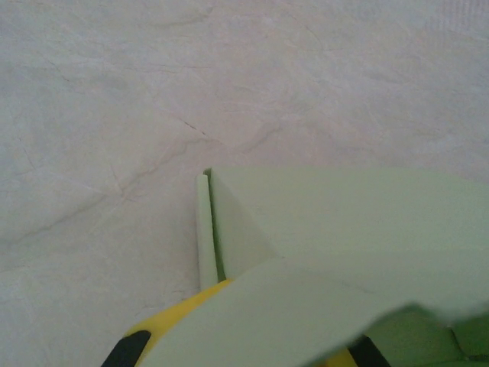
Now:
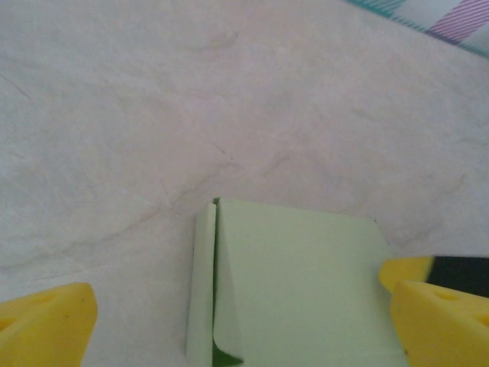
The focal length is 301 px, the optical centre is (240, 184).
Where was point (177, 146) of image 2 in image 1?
[133, 124]
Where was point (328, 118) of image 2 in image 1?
[332, 84]
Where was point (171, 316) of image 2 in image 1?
[111, 335]
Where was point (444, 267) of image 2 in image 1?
moved
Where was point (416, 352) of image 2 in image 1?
on the gripper
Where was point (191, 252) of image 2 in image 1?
[144, 248]
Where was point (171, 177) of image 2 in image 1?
[123, 159]
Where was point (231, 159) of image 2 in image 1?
[203, 134]
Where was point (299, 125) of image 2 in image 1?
[294, 92]
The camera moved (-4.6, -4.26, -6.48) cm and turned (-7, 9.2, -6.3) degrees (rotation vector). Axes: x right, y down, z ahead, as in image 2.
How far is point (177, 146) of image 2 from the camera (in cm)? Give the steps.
In image 1: (133, 124)
Lens distortion: small
With the camera's turn undone = (133, 124) rotated by (7, -9.2, 6.3) degrees = (80, 63)
Disparity in x = 80 - 177 = -97 px
Pixels from centre = 80 - 240 = -160 px
Depth = (focal length · move right - pixels from centre · move ahead) / disparity = (301 · (-4.6) - (-160) · (-6.48)) / (-97) = (-1384.6 - 1036.8) / (-97) = -2421.4 / (-97) = 25.0 cm
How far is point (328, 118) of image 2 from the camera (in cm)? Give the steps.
In image 1: (332, 84)
Lens distortion: small
With the camera's turn undone = (332, 84) rotated by (7, -9.2, 6.3) degrees = (297, 54)
Disparity in y = 54 - 118 = -64 px
Pixels from centre = 54 - 184 = -130 px
Depth = (focal length · move down - pixels from centre · move ahead) / disparity = (301 · (-4.26) - (-130) · (-6.48)) / (-64) = (-1282.26 - 842.4) / (-64) = -2124.66 / (-64) = 33.2 cm
